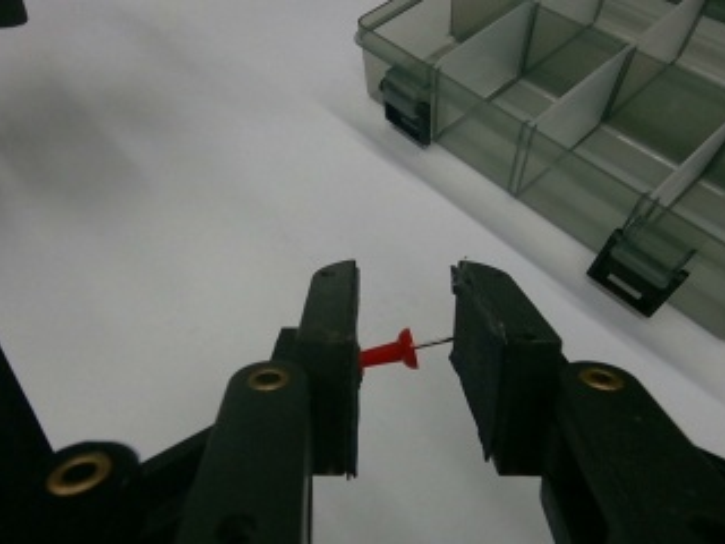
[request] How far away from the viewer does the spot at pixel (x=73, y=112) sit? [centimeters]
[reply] Maybe 26.9 cm.
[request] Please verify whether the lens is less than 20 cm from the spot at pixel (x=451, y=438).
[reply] yep
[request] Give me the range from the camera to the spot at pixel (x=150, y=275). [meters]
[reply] Close to 0.209 m.
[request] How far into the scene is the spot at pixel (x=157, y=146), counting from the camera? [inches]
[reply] It's 9.8 in away.
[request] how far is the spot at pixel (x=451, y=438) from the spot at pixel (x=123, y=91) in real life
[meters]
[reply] About 0.252 m apart.
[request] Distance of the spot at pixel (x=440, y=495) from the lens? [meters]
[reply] Approximately 0.155 m.
